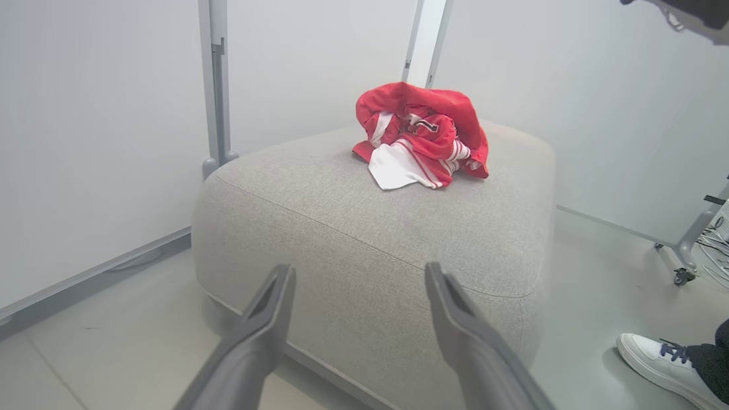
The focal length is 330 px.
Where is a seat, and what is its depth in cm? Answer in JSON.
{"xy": [365, 262], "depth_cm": 41.2}
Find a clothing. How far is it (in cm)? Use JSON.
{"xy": [421, 131], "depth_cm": 51.8}
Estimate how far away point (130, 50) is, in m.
0.569
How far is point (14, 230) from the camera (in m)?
0.521
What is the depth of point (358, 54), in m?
1.190
